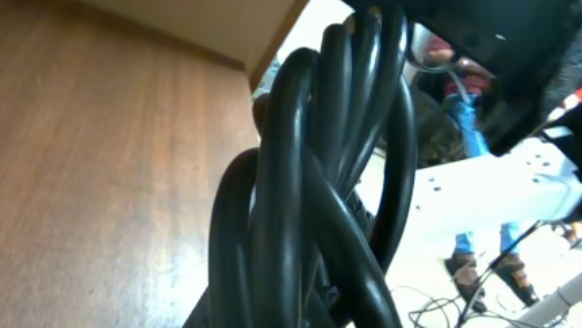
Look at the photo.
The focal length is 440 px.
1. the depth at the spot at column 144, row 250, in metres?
0.441 metres
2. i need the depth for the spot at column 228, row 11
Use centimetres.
80.5 centimetres
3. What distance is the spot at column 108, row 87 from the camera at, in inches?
23.6 inches
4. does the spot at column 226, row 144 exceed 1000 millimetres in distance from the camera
No
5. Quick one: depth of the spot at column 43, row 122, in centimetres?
49.4 centimetres
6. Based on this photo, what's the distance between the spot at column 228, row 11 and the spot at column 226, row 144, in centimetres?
30.4 centimetres
